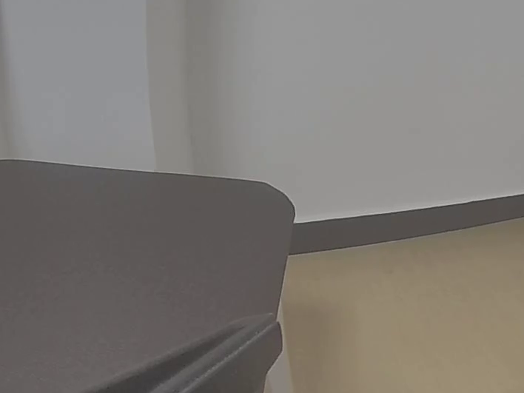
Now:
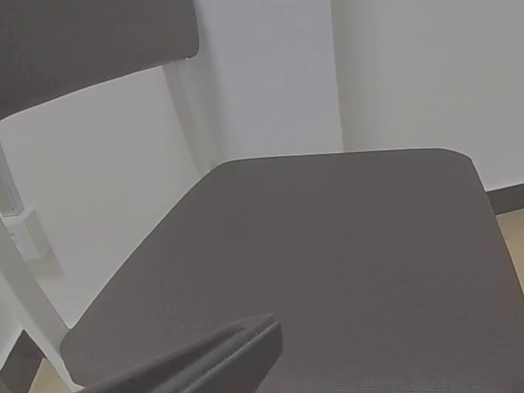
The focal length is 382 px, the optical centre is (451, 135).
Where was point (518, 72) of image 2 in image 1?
[428, 79]
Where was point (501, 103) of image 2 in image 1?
[403, 114]
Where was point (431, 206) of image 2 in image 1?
[174, 297]
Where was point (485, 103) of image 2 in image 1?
[383, 111]
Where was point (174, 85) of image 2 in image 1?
out of view
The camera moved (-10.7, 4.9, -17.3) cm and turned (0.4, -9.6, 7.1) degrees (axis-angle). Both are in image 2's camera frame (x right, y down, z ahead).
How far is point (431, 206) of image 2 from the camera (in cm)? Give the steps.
Match in image 1: (174, 297)
Lens distortion: too large to triangulate
Depth ≈ 39.8 cm
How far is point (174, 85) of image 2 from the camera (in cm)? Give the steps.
Match in image 1: out of view, so can't triangulate
Depth ≈ 45.1 cm
